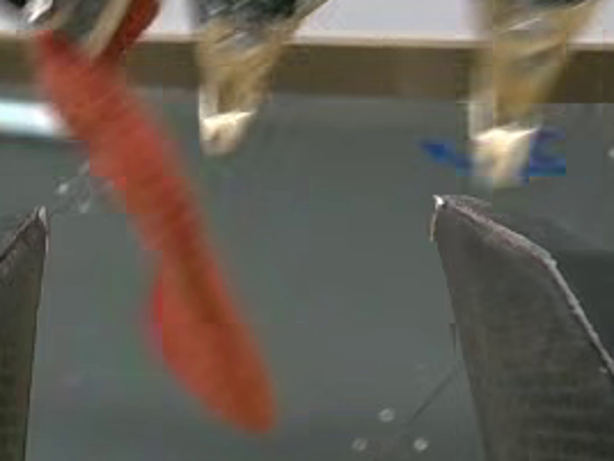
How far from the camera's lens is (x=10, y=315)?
0.08 meters

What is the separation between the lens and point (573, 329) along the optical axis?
0.08 m

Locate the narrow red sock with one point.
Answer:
(159, 191)

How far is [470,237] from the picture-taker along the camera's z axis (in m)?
0.10

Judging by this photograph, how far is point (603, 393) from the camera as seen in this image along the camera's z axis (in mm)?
74

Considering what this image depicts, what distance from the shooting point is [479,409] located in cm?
10.2

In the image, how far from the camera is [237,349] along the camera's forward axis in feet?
0.79
